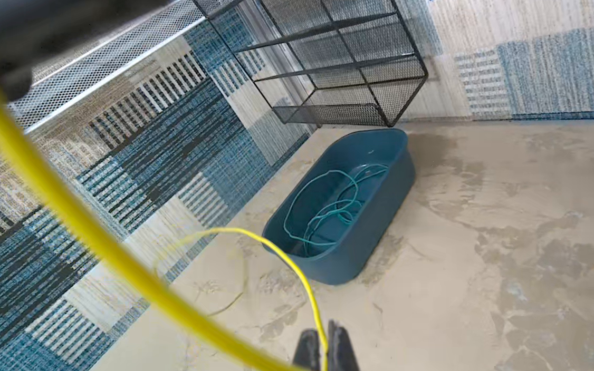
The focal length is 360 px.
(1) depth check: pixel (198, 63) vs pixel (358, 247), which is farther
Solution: Pixel (198, 63)
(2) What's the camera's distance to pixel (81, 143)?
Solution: 27.0 inches
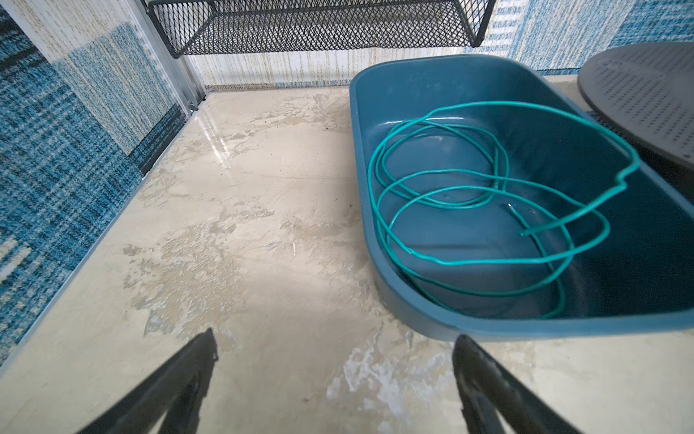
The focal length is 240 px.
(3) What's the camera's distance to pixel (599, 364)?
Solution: 5.5 inches
